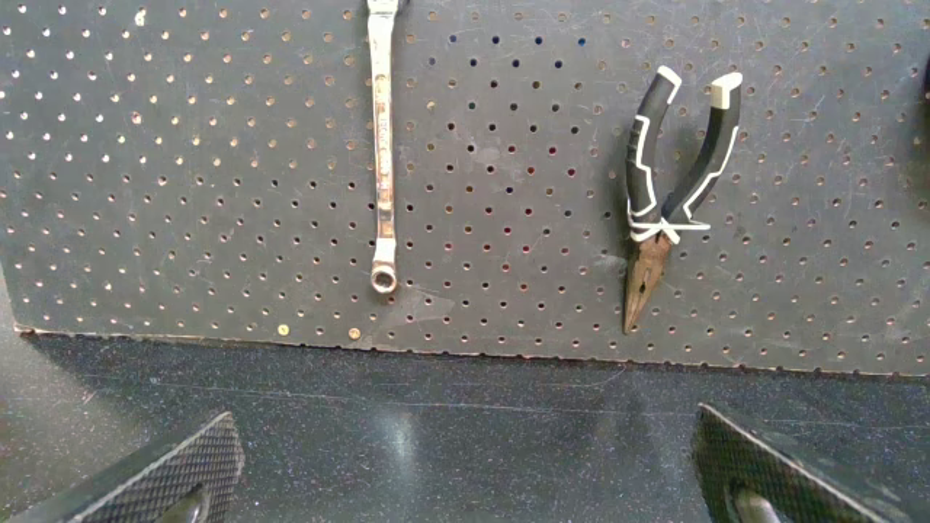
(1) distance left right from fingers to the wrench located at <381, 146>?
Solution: 6.1cm left
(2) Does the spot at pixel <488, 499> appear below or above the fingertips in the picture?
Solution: below
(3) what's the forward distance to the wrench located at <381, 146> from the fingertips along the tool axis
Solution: 22.3cm
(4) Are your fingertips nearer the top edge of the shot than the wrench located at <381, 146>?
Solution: no
